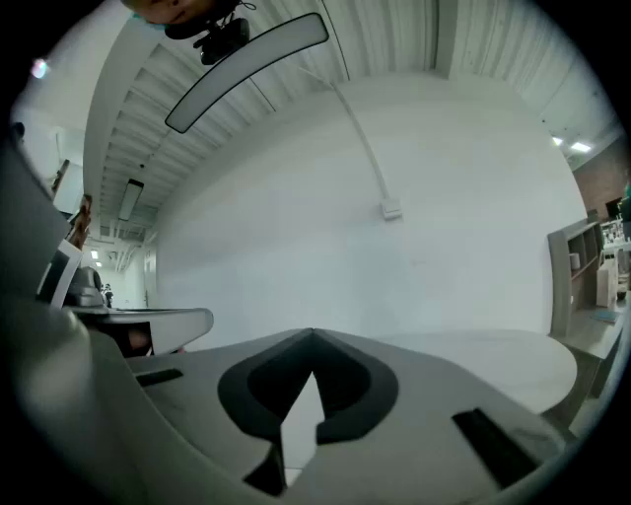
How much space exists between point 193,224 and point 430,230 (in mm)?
1834

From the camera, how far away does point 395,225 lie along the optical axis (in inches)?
24.54

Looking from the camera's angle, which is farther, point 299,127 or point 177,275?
point 177,275

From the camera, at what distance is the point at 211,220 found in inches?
43.50

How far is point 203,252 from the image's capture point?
1103 millimetres

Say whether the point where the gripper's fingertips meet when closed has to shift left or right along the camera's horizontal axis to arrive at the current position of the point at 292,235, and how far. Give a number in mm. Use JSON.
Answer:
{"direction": "left", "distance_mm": 110}

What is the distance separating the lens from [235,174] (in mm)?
1056

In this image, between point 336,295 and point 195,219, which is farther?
point 195,219

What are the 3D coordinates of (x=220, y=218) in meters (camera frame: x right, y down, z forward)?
(-0.743, -0.269, 1.059)

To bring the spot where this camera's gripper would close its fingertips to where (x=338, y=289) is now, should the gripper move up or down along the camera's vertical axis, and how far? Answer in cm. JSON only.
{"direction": "down", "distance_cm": 12.5}

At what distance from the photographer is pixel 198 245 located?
3.751ft

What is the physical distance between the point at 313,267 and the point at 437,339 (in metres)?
0.659

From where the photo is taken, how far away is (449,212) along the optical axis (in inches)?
20.91

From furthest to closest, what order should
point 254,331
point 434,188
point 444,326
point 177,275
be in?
1. point 177,275
2. point 254,331
3. point 434,188
4. point 444,326

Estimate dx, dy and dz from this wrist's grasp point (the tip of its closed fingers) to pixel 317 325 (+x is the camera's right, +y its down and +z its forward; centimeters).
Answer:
(2.9, 31.8, 59.3)

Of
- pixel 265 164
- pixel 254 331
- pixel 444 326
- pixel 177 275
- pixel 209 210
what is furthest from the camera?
pixel 177 275

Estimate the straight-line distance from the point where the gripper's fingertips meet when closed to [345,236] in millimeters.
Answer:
633

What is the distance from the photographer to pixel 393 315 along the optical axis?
0.584 metres

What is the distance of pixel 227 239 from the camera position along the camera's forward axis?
100.1cm

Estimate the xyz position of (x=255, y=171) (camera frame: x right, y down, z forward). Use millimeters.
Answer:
(-421, -592, 968)

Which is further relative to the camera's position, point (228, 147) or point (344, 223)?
point (228, 147)

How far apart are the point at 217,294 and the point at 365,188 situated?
3.944 ft

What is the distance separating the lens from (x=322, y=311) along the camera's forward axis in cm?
70.3

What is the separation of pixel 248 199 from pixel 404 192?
954 mm

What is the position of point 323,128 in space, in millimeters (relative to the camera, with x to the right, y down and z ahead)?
(67, -798, 798)

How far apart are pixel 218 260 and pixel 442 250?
4.511 ft

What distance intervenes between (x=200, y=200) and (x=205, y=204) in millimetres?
136
